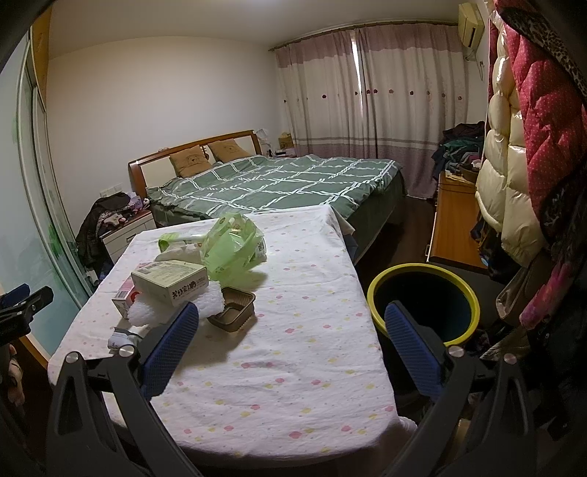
What is the distance between the camera and the spot at (224, 155) in metres?

2.63

How far back from the lens is the spot at (113, 220) in metres?

1.56

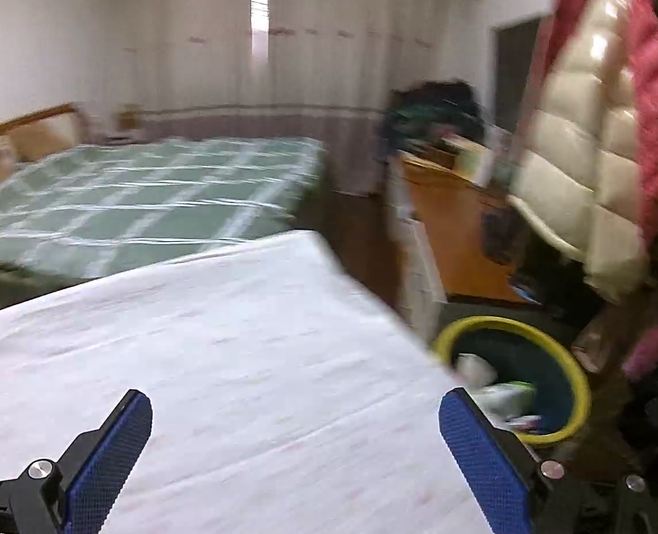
What is the distance between the camera and the spot at (480, 149) in metres?

1.62

How far back from the lens is the spot at (153, 443) in metres?

0.23

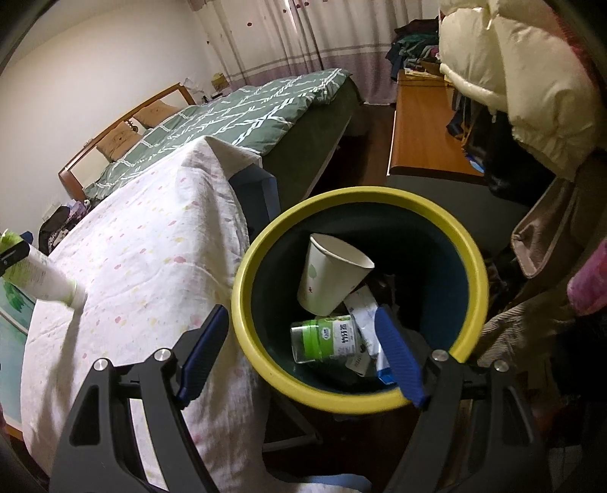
What is the distance between the camera and the spot at (468, 227) in metres?

0.49

How far back from the lens is the spot at (430, 127) in metres?

0.57

